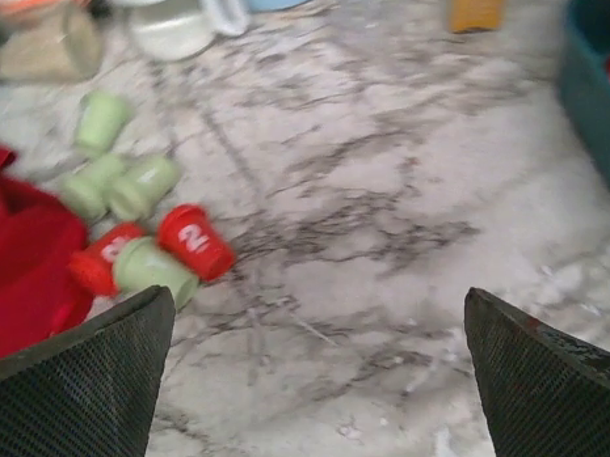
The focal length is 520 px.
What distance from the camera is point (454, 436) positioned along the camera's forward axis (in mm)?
254

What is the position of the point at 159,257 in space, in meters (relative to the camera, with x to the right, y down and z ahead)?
(-0.086, 0.017, 0.308)

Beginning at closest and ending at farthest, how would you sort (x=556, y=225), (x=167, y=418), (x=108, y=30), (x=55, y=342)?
(x=55, y=342), (x=167, y=418), (x=556, y=225), (x=108, y=30)

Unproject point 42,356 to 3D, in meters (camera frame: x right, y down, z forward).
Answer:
(-0.047, 0.023, 0.093)

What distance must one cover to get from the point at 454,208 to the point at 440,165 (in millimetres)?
37

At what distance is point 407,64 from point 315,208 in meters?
0.153

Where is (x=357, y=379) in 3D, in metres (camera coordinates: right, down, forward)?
(0.029, 0.082, 0.277)

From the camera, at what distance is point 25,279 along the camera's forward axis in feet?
1.067

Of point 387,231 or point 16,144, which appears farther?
point 16,144

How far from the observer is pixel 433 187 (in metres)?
0.340

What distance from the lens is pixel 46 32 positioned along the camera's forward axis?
42.8 cm

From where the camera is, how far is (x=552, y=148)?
34.2 centimetres

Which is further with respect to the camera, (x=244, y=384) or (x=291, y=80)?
(x=291, y=80)

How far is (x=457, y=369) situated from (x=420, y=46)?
26.8cm

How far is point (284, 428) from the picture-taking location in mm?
269

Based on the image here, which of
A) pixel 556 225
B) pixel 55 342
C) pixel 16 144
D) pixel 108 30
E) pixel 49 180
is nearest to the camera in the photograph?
pixel 55 342

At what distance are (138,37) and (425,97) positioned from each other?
0.827 feet

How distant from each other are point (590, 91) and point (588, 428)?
283mm

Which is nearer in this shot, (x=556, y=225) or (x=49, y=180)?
(x=556, y=225)

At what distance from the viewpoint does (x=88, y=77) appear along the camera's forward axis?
453mm

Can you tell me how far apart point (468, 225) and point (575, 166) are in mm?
85

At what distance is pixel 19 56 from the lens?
0.436 m

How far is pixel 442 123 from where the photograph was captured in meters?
0.369
